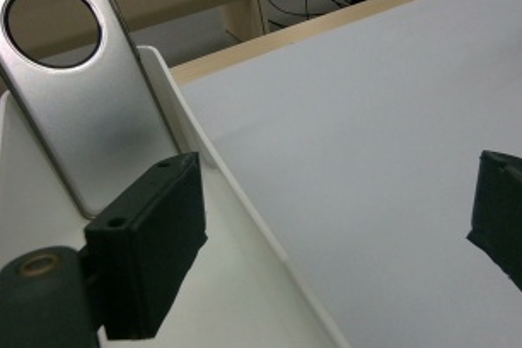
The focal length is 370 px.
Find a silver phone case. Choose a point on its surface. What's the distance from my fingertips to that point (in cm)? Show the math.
Where the fingertips would meet: at (341, 171), depth ~ 11.4 cm
Silver phone case: at (87, 103), depth ~ 25.1 cm
Ahead = object depth - fingertip depth = 25.1 - 11.4 = 13.7 cm
Right of the fingertips ~ -16.1 cm
Down from the fingertips ~ -3.7 cm
Straight-line distance = sqrt(ahead**2 + right**2 + down**2) = sqrt(13.7**2 + (-16.1)**2 + (-3.7)**2) = 21.5 cm
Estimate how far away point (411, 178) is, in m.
0.27
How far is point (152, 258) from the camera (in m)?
0.07
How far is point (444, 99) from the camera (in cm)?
34.4
